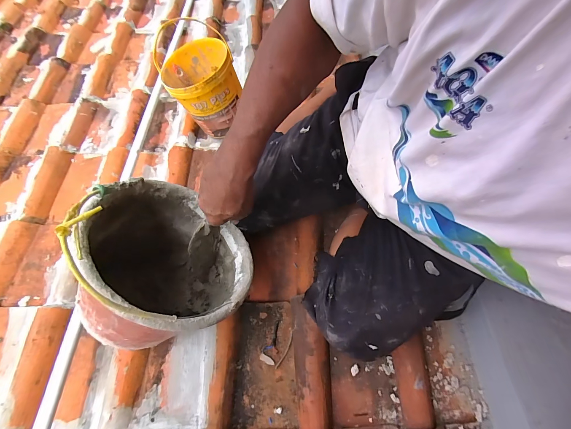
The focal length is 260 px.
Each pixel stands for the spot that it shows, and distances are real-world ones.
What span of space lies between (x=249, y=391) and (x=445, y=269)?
1.364ft

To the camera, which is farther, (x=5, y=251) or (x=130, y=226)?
(x=5, y=251)

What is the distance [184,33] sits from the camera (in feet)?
3.522

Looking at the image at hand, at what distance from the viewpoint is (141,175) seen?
0.765 meters

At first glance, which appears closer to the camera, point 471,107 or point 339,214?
point 471,107

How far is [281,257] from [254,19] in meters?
1.005

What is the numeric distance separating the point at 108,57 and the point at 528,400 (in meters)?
1.448

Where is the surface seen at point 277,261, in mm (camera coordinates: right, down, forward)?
(-19, 112, 626)

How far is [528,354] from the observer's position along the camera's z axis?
443 mm

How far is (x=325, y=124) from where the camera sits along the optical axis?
0.453 metres

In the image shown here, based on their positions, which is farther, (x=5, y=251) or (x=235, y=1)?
(x=235, y=1)

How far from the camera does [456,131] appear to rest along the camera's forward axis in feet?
0.607

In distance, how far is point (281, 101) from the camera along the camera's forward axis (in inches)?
13.29

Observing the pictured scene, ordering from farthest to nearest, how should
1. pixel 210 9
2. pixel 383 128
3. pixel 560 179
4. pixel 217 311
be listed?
pixel 210 9
pixel 217 311
pixel 383 128
pixel 560 179

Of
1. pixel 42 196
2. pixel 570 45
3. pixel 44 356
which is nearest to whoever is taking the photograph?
pixel 570 45

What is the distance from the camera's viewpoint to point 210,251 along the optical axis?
0.527 metres

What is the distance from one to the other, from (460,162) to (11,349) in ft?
2.746

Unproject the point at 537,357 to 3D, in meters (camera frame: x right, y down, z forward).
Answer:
(0.418, 0.236, 0.437)

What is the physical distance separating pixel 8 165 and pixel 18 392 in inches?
24.36

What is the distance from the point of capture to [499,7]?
5.38 inches

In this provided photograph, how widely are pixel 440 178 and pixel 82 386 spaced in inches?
27.47

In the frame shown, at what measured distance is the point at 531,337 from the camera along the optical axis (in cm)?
45.0

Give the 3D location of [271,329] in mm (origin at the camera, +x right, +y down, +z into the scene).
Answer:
(-29, 239, 546)
